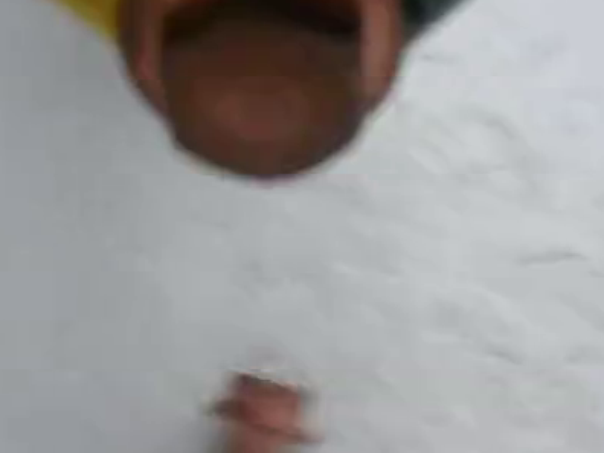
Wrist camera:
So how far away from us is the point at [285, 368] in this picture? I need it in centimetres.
30.0 cm

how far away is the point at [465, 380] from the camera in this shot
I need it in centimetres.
28.6 cm

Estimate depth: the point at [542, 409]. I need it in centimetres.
28.0 cm

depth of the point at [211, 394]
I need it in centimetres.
30.5 cm

